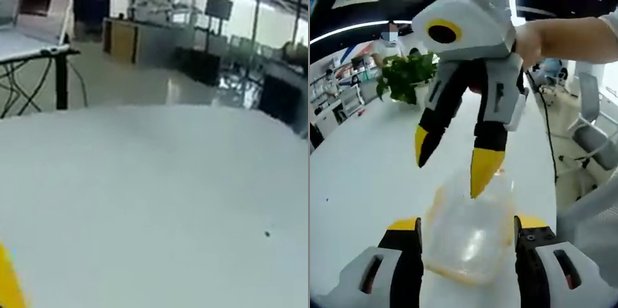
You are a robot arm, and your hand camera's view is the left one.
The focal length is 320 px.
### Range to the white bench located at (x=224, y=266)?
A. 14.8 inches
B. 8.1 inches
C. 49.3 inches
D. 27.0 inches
A

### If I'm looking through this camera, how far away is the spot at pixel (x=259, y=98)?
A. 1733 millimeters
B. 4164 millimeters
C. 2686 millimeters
B

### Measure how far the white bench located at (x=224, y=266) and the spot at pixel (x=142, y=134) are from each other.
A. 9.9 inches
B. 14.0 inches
B

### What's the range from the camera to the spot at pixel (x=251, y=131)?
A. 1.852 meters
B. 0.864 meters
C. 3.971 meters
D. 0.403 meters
B

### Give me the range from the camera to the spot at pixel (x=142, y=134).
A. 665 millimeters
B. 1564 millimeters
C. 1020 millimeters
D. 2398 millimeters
A

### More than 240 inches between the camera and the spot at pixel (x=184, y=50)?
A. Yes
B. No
B

